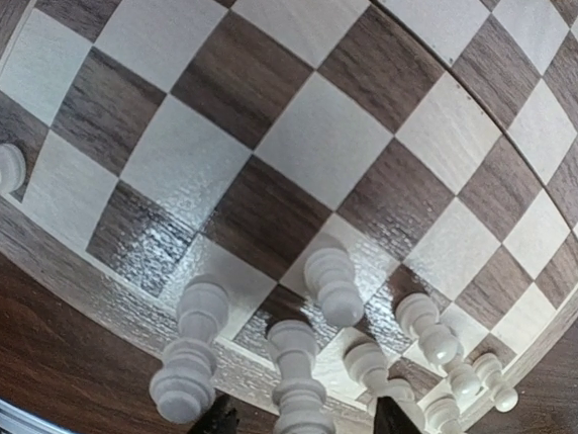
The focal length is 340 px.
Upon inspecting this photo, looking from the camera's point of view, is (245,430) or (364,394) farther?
(245,430)

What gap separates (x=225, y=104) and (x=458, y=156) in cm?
7.5

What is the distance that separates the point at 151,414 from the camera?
0.516 ft

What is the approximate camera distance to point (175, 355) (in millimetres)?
77

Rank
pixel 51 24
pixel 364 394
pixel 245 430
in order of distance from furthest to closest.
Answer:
pixel 245 430 > pixel 364 394 > pixel 51 24

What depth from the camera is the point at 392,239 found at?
0.11 meters

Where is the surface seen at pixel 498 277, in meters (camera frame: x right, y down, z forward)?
(0.083, 0.023, 0.116)

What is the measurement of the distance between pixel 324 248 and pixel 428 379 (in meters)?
0.08

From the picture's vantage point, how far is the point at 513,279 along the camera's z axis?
11.7 centimetres

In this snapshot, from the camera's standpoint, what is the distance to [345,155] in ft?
0.33

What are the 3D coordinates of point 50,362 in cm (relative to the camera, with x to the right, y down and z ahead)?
(-13.3, 7.7, 14.4)

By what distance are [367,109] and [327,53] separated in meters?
0.02

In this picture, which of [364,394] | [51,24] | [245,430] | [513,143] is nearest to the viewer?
[51,24]

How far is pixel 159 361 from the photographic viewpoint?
146mm

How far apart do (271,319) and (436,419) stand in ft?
0.31

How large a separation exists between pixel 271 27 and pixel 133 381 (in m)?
0.17

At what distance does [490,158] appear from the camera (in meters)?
0.10

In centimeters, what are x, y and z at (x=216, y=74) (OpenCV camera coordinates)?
(-2.1, -4.0, 9.0)

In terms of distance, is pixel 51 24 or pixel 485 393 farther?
pixel 485 393

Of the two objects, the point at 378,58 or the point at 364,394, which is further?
the point at 364,394

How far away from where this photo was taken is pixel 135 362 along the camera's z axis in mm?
146

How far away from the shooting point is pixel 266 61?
9.0 centimetres

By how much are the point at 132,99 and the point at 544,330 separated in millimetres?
198
